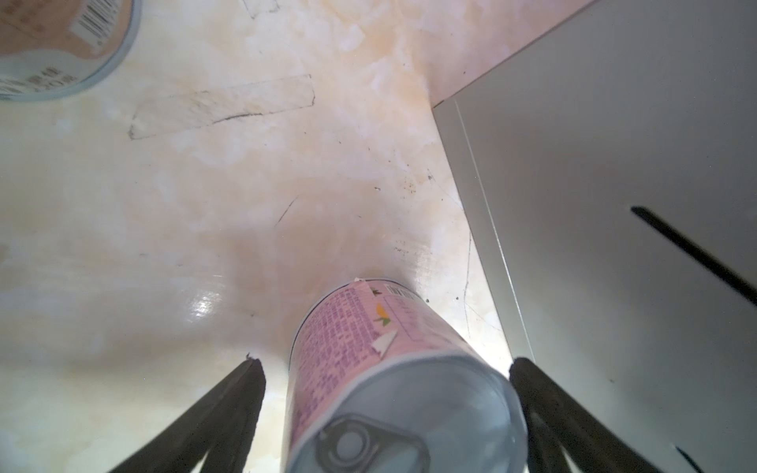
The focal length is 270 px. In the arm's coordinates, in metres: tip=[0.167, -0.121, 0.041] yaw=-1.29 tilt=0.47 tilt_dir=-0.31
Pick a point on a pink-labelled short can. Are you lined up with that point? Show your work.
Pink-labelled short can: at (398, 403)
Where the gripper would land: (380, 378)
Error right in the image ≈ -0.003 m
Error up in the image ≈ 0.011 m (as if seen from straight overhead; perspective puts the point's pixel below the landing spot)
Image right, in the arm's axes = (cos(yaw), sin(yaw)) = (cos(-1.29), sin(-1.29)) = (0.277, -0.961)
Image up, in the arm's axes = (-sin(yaw), cos(yaw)) = (0.961, 0.277)
Move = error right · image right + error up · image up = -0.003 · (0.277, -0.961) + 0.011 · (0.961, 0.277) = (0.010, 0.006) m
Target = tip + move = (0.167, -0.121) + (0.010, 0.006) = (0.177, -0.115) m
Length of the move = √(0.010² + 0.006²) = 0.012 m
Lined up (within 0.02 m)? 0.012 < 0.02, so yes
